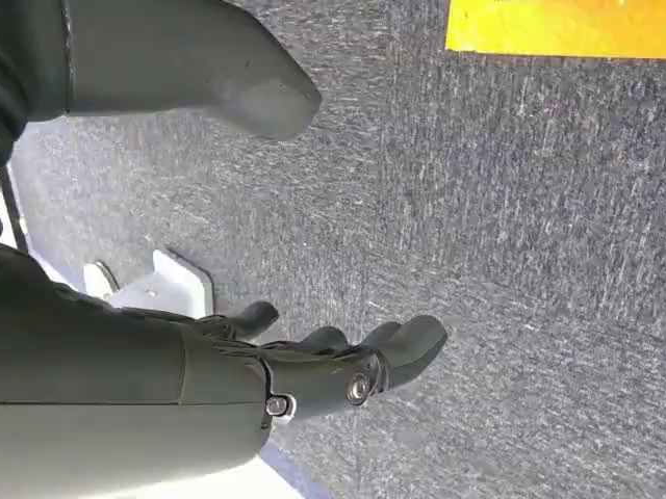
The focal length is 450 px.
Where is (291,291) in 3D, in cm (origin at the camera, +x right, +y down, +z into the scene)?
(-9.2, 9.3, 99.7)

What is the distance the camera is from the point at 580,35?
0.500m

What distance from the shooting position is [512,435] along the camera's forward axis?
0.709m

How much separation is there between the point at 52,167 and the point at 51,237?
473 millimetres

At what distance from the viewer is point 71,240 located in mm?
2039

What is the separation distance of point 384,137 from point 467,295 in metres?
0.278

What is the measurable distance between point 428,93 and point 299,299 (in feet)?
1.720

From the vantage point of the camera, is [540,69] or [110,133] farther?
[110,133]

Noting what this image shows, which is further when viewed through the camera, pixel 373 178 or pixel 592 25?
pixel 373 178

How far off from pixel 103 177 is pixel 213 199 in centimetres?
69.4

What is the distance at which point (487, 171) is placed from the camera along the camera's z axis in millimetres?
616

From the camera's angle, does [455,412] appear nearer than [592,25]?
No

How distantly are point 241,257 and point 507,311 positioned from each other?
0.652 metres

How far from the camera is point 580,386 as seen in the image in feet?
2.005

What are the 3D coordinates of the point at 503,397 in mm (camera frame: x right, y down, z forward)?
(263, 230, 700)

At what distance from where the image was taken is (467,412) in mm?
755

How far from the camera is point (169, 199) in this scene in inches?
49.90

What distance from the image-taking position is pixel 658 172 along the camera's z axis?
0.486m

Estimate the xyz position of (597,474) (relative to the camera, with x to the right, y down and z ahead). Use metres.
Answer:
(0.370, 0.315, 0.631)

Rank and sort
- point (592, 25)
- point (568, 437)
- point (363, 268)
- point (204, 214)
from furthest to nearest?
point (204, 214) → point (363, 268) → point (568, 437) → point (592, 25)

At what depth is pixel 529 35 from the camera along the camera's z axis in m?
0.535

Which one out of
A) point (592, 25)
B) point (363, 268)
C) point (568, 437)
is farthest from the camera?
point (363, 268)

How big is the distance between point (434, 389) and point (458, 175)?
1.246 ft
